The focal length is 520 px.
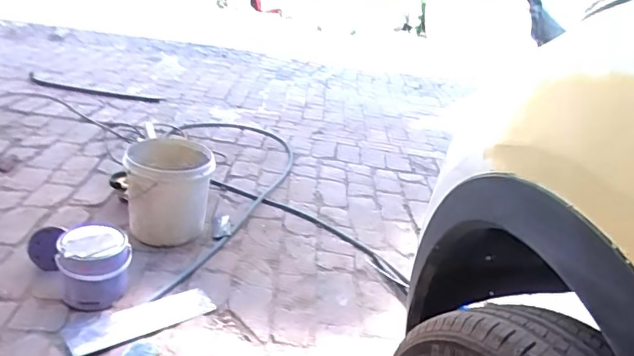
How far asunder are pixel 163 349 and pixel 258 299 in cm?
29.6

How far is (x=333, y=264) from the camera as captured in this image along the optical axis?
1.606 m

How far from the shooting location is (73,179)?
6.053ft

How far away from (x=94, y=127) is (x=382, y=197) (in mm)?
1312

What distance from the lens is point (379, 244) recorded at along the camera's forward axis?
1754mm

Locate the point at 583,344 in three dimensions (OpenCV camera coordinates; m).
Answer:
(0.287, 0.179, 0.564)

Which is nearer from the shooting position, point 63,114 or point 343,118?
point 63,114

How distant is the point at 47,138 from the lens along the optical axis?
217.8cm

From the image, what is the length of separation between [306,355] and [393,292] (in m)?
0.373

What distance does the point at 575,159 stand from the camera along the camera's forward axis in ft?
1.648

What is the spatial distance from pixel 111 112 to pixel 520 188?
2.385 meters

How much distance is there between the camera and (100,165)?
1.969 meters

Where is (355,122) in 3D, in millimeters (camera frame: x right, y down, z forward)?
(210, -305, 2878)

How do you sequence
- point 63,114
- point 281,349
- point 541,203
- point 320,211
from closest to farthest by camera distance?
point 541,203 → point 281,349 → point 320,211 → point 63,114

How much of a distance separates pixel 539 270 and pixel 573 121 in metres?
0.649

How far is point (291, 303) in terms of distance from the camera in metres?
1.426

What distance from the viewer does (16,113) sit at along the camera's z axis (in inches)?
91.64

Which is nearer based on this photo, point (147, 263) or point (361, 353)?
point (361, 353)

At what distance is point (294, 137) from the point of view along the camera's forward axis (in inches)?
99.29

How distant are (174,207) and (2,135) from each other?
1.053 metres

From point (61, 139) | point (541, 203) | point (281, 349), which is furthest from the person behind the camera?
point (61, 139)

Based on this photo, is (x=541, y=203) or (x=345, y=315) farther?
(x=345, y=315)

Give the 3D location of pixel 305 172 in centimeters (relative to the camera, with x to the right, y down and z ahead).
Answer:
(-4.8, -2.3, 217.8)
